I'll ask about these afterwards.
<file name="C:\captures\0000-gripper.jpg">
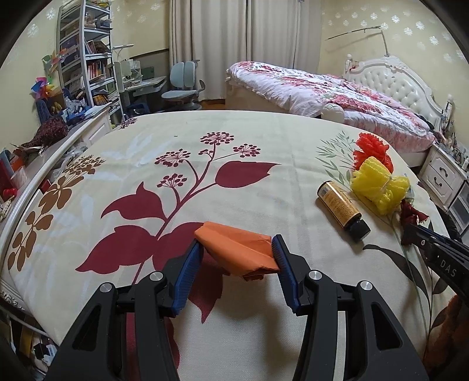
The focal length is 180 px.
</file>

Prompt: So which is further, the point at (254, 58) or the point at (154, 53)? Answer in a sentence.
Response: The point at (254, 58) is further.

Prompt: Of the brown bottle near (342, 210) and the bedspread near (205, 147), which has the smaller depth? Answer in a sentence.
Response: It looks like the brown bottle is nearer.

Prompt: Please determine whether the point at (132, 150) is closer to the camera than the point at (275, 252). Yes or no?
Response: no

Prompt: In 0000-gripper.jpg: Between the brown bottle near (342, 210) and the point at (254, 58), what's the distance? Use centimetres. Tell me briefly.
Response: Straight line: 299.4 cm.

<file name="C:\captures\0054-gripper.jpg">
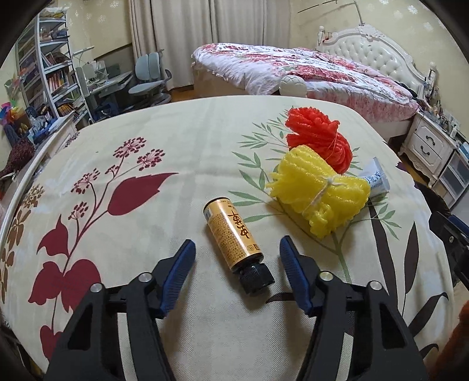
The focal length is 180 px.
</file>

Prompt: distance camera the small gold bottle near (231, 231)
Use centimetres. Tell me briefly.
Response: Close to 11.4 cm.

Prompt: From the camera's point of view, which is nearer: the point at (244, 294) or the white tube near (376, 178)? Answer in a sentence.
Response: The nearer one is the point at (244, 294).

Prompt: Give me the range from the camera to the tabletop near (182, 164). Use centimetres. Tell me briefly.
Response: About 19.5 cm from the camera.

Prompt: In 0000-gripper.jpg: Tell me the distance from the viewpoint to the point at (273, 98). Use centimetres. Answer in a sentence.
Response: The depth is 80.5 cm.

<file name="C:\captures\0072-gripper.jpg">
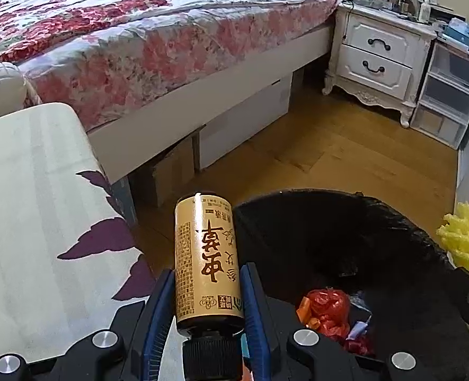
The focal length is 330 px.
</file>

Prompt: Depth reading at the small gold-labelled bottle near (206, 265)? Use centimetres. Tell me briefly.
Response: About 10.8 cm from the camera.

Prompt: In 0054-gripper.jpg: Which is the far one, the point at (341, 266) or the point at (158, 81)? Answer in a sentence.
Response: The more distant is the point at (158, 81).

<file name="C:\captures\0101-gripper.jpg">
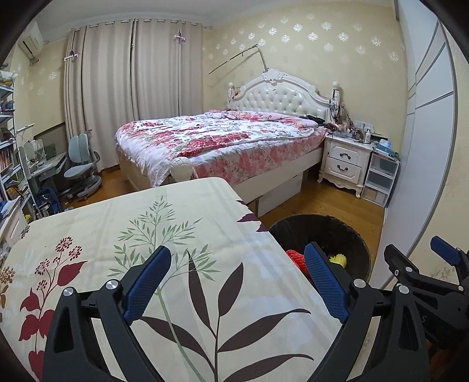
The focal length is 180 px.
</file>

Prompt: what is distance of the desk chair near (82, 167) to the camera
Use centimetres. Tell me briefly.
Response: Looks like 163.6 cm.

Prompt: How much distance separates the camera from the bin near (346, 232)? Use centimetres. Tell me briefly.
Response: Roughly 41.8 cm from the viewpoint.

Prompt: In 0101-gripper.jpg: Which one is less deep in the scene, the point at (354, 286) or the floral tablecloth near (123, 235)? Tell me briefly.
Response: Closer: the point at (354, 286)

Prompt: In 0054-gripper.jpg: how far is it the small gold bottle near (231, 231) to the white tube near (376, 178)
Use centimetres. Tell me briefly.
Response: Just about 14.9 cm.

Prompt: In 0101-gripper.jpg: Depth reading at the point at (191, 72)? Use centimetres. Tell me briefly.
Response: Estimated at 268.3 cm.

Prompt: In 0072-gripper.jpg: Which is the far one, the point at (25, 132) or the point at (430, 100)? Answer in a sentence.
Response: The point at (430, 100) is more distant.

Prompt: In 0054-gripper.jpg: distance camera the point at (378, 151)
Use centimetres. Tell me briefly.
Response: 21.4 cm, roughly.

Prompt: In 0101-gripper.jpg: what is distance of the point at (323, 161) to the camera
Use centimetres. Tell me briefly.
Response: 178.0 cm or so.

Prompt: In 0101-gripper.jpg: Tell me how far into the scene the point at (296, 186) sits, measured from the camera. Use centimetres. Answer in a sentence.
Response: It's about 163.5 cm away.

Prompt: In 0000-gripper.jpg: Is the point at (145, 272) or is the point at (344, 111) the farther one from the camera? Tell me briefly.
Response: The point at (344, 111), by depth.

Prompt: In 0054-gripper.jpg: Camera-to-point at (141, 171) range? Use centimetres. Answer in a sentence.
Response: It's 19.2 cm away.

